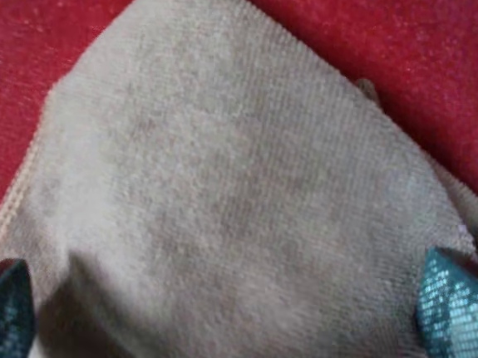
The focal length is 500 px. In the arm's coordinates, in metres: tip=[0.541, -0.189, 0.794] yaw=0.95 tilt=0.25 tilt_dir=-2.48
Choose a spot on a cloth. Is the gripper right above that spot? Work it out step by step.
Cloth: at (220, 184)
Going straight down, the gripper lands at: (224, 284)
Error right in the image ≈ -0.003 m
Error up in the image ≈ 0.023 m
Image right, in the arm's axes = (cos(yaw), sin(yaw)) = (cos(0.95), sin(0.95)) = (0.582, 0.813)
Image up, in the arm's axes = (-sin(yaw), cos(yaw)) = (-0.813, 0.582)
Move = error right · image right + error up · image up = -0.003 · (0.582, 0.813) + 0.023 · (-0.813, 0.582) = (-0.020, 0.011) m
New position = tip + move = (0.541, -0.189) + (-0.020, 0.011) = (0.521, -0.178) m
Length of the move = √((-0.020)² + 0.011²) = 0.023 m
Lined up (within 0.02 m)? 0.023 ≥ 0.02, so no
